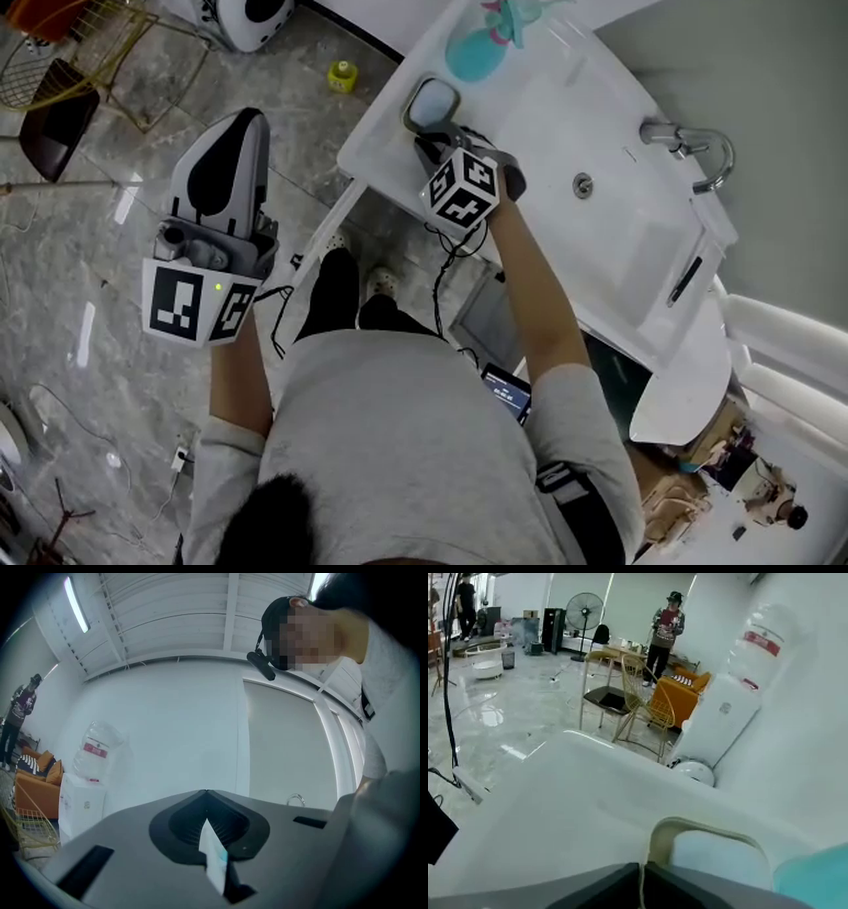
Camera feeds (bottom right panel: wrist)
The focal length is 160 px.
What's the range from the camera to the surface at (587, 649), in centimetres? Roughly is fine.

396 cm.

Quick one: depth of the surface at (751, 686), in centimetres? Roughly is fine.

83 cm.

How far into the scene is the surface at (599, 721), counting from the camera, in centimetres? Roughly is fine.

172 cm.

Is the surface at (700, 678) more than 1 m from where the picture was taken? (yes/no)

Yes.

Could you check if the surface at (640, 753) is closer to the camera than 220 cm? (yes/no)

Yes.

